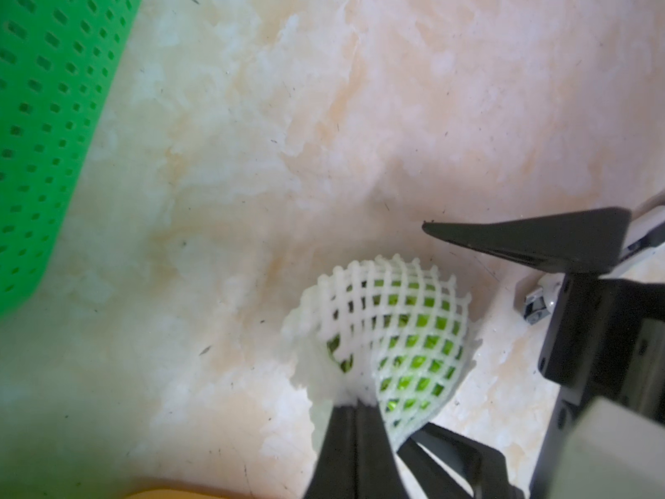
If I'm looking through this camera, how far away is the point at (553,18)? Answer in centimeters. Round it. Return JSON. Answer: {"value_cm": 17}
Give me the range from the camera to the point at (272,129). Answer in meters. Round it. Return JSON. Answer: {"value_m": 0.16}
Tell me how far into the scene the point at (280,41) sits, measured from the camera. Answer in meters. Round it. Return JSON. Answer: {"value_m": 0.16}
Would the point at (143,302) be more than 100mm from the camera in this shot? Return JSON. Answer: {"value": true}
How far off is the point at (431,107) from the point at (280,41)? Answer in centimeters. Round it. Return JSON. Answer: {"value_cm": 9}
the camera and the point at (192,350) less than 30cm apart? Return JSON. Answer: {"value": true}
